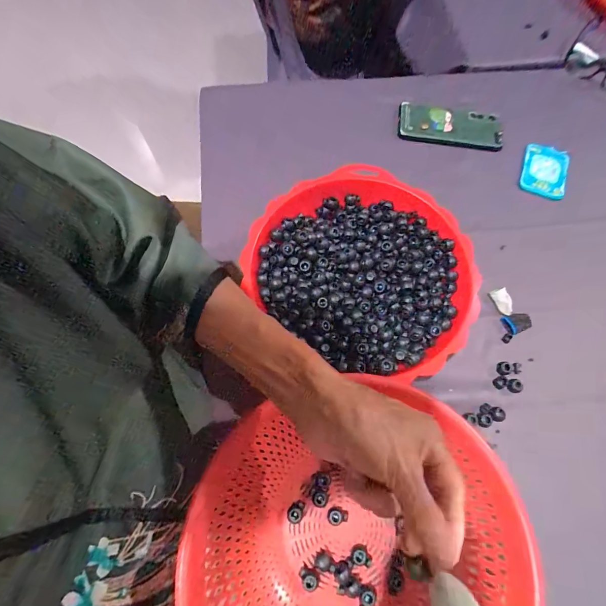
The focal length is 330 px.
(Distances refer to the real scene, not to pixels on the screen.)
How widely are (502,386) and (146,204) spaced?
401 millimetres

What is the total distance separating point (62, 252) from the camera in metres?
0.217

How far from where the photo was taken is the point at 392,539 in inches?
12.65

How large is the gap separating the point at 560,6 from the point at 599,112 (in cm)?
18.5

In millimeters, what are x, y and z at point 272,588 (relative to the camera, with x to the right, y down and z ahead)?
(-27, 257, 303)

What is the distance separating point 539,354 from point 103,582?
477 millimetres

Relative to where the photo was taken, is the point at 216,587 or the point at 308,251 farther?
the point at 308,251

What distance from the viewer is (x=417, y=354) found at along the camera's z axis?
0.331 m

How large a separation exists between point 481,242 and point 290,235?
0.258 m

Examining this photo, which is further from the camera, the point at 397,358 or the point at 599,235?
the point at 599,235

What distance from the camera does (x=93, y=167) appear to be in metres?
0.241

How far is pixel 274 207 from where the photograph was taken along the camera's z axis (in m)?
0.376

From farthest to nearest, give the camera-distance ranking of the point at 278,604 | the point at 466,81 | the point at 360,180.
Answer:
the point at 466,81 > the point at 360,180 > the point at 278,604

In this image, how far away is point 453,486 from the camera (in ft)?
0.690

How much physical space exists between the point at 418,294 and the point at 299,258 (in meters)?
0.138

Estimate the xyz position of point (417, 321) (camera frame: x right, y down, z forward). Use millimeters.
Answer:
(122, 19, 349)

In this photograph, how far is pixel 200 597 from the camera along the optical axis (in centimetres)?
24.8

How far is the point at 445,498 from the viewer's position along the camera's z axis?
21.2cm

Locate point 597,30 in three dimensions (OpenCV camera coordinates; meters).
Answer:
(0.526, -0.486, 0.578)

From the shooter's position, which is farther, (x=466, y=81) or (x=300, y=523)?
(x=466, y=81)

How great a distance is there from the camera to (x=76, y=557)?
24.6 cm

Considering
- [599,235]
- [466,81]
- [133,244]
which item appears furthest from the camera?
[466,81]

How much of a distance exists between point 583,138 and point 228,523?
768 millimetres
